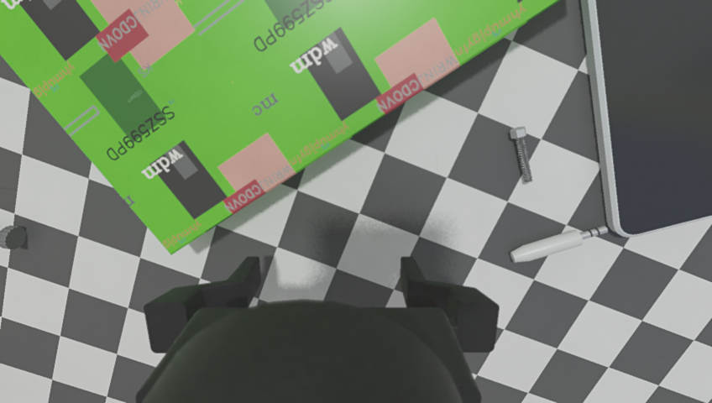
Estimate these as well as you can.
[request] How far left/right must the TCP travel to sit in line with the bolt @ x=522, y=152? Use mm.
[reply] 91mm to the right, approximately.
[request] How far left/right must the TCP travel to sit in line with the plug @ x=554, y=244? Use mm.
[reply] 111mm to the right, approximately.
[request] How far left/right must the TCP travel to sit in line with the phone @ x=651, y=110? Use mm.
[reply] 143mm to the right, approximately.
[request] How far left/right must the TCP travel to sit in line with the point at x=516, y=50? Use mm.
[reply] 84mm to the right, approximately.
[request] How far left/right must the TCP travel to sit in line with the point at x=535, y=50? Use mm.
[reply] 92mm to the right, approximately.
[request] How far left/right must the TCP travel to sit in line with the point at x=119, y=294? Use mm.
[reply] 120mm to the left, approximately.
